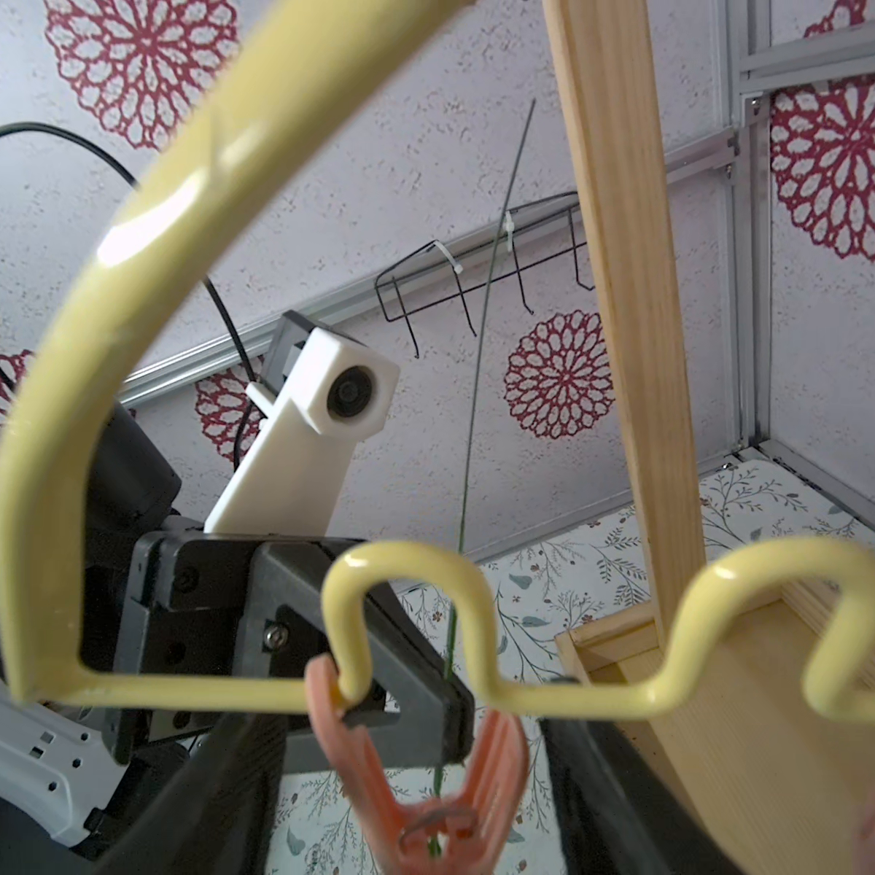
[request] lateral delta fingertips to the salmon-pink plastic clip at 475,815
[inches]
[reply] To line the gripper up with the salmon-pink plastic clip at 475,815, it needs to move 0.5 inches right.
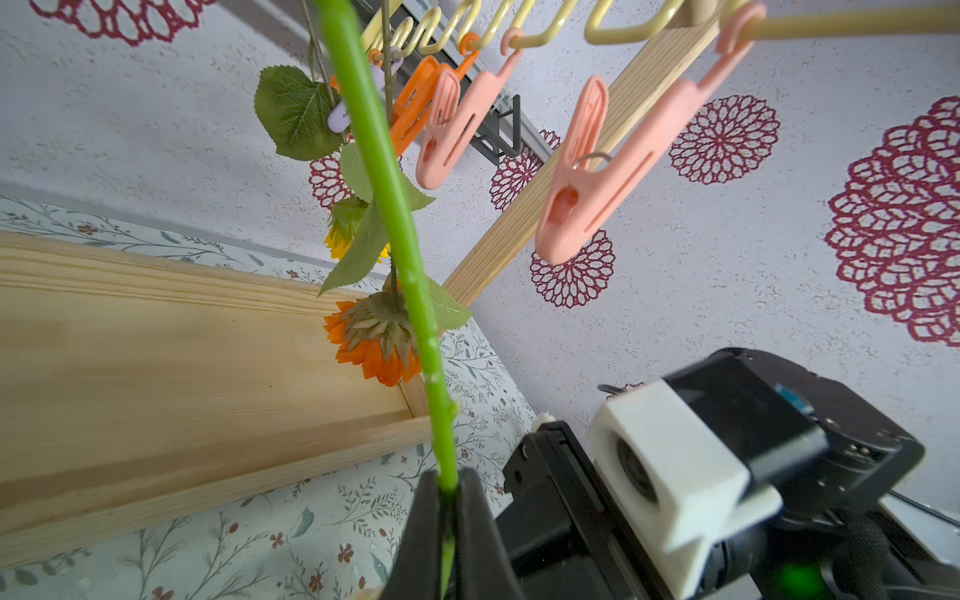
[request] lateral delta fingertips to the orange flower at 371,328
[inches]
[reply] To line the gripper up with the orange flower at 371,328, it needs to move 2.4 inches left.
